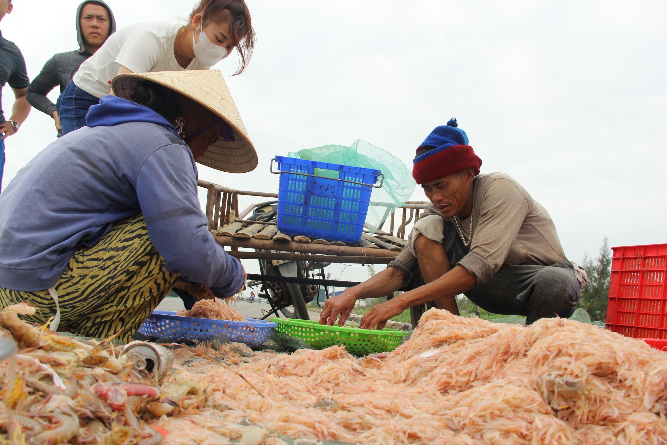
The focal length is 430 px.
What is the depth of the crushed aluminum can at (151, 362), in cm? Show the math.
Edge pixels: (123, 349), (171, 366)
Actual size ≈ 14.5 cm
Size in the image = √((171 - 123)² + (366 - 349)²) = 51 px
Depth = focal length · actual size / size in the image = 430 · 14.5 / 51 = 122.3 cm
